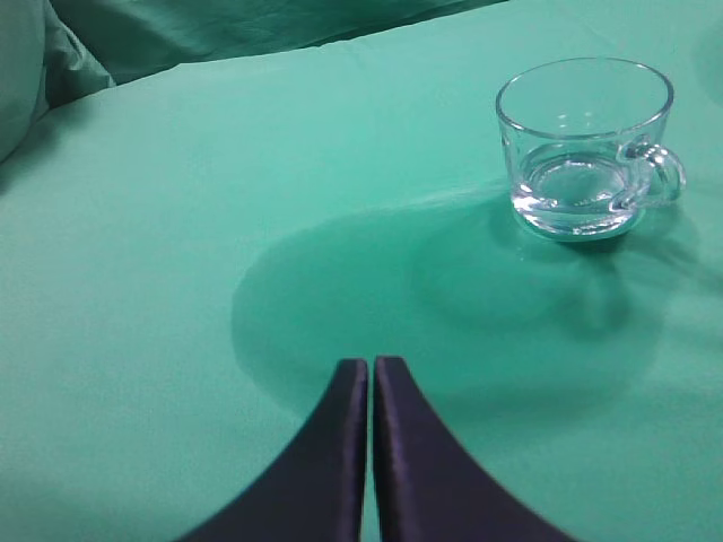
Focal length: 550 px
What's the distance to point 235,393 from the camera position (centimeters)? 29.5 cm
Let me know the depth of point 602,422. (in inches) 9.6 in
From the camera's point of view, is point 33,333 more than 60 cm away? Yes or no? No
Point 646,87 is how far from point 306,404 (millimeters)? 257 mm
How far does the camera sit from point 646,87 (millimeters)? 317 mm
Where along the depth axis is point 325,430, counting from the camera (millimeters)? 86 mm
